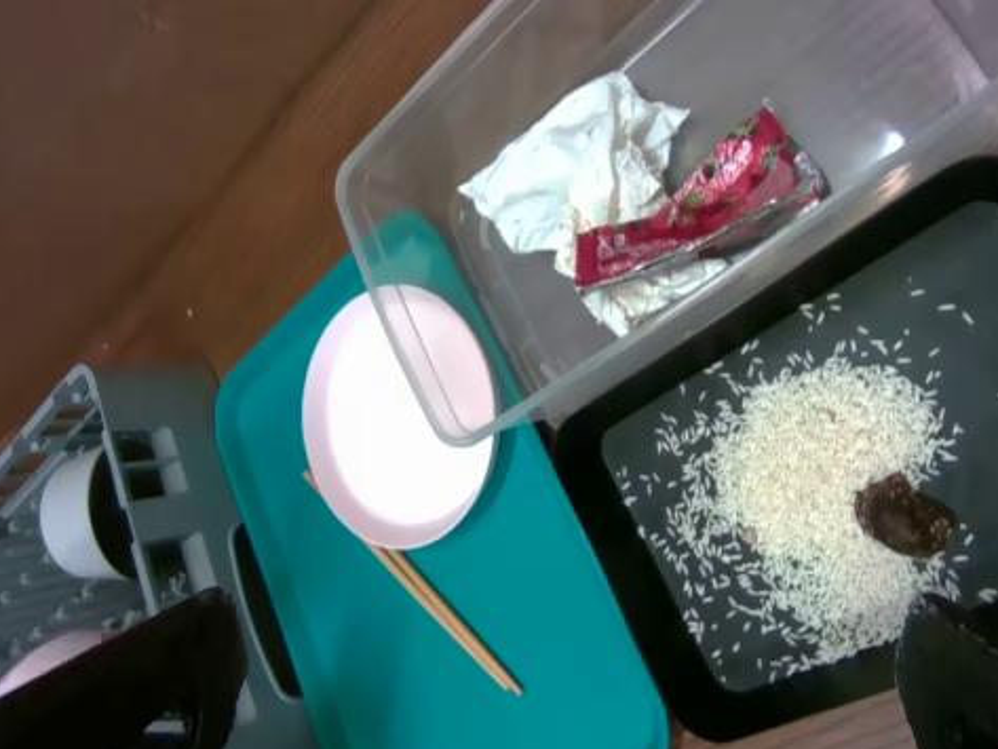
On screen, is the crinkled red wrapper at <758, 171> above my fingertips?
Yes
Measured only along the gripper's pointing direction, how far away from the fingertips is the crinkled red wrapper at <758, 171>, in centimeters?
Approx. 29.2 cm
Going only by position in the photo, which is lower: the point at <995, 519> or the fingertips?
The fingertips
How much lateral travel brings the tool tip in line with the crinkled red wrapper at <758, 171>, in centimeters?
9.6 cm to the right
